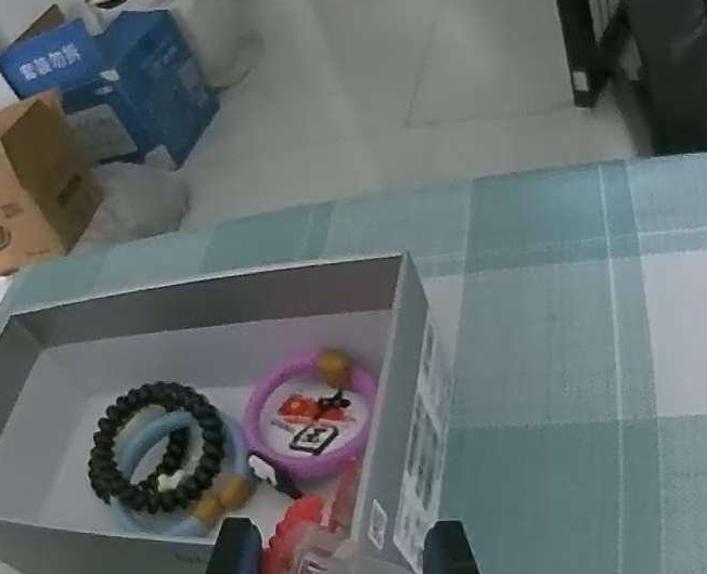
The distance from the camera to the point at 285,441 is 9.3 in.
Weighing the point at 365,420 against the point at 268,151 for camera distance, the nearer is the point at 365,420.
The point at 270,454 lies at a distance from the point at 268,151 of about 42.2 in.
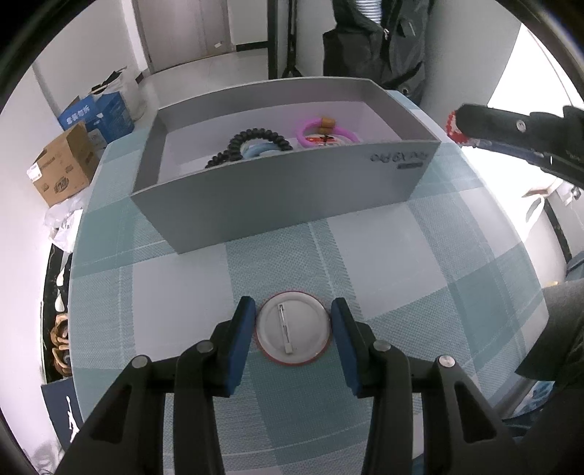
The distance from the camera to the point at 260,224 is 5.4 in.
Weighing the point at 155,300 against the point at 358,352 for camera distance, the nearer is the point at 358,352.
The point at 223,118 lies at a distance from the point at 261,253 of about 4.5 in.
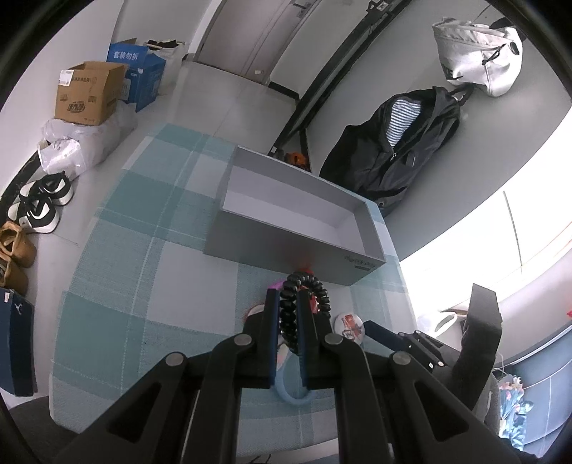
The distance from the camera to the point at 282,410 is 5.7 in.
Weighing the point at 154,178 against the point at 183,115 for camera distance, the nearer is the point at 154,178.
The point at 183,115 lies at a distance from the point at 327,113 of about 33.3 in.
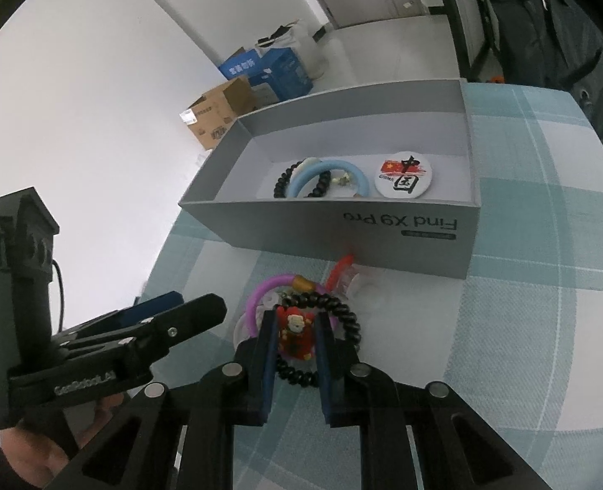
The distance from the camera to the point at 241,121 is 8.0 in.
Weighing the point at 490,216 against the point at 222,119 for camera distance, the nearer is the point at 490,216.
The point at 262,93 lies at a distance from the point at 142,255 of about 36.1 in.
